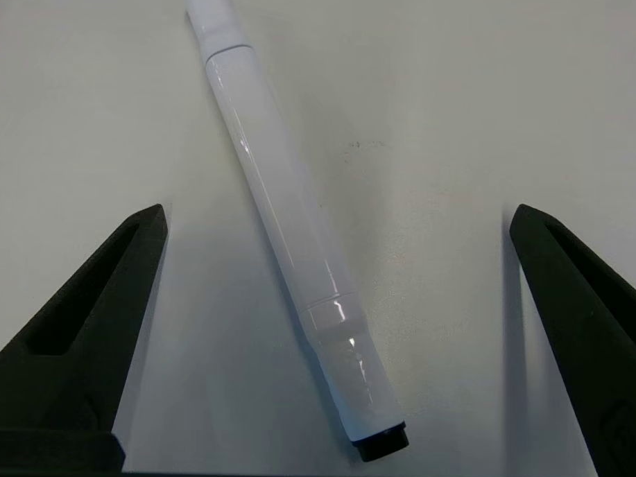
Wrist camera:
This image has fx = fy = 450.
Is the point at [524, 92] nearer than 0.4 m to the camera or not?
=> Yes
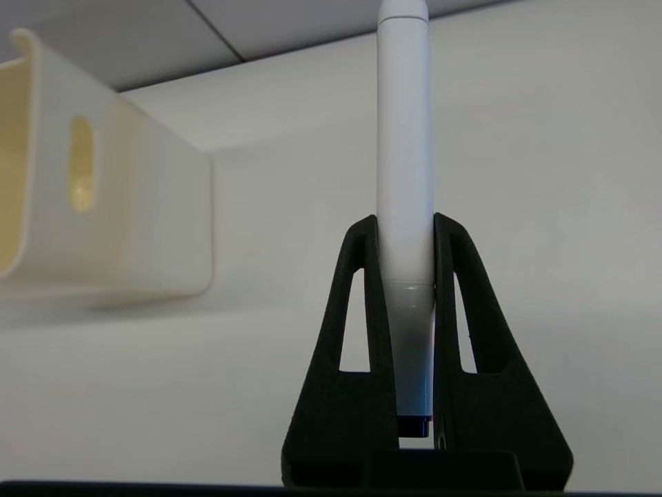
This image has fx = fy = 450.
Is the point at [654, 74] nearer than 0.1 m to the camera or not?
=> No
